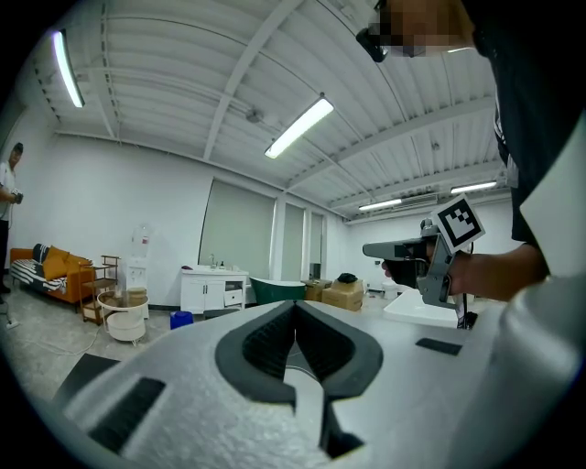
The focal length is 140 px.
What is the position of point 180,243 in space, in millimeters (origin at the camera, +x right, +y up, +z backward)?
(-1973, -167, -2040)

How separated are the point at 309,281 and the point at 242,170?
9.706 feet

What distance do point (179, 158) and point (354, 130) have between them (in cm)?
317.6

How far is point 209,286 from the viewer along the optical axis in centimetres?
180.0

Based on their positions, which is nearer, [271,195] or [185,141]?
[185,141]

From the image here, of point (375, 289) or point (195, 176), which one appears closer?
point (195, 176)

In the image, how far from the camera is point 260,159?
2564mm

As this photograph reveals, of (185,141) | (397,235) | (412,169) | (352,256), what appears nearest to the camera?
(185,141)

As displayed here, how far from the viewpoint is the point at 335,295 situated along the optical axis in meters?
2.578

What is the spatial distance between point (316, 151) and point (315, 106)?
45.94 inches

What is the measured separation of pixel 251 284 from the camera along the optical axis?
2.650 m

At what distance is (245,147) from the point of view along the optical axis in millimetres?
2214

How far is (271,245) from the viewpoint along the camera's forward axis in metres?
3.320

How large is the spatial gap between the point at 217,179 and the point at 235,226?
1.085 meters

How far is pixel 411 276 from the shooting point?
19.1cm

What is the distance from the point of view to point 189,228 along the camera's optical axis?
217.6 cm

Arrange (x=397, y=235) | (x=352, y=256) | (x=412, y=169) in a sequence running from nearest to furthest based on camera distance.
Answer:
(x=412, y=169)
(x=397, y=235)
(x=352, y=256)

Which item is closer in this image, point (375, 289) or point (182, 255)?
point (182, 255)

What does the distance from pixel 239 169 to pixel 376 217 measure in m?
4.496

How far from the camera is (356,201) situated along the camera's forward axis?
3.739 metres

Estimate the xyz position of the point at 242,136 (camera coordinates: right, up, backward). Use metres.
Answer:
(-0.840, 1.619, -1.932)

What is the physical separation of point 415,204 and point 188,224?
5797 millimetres

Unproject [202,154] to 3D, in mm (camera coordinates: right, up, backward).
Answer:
(-1728, 1525, -2159)
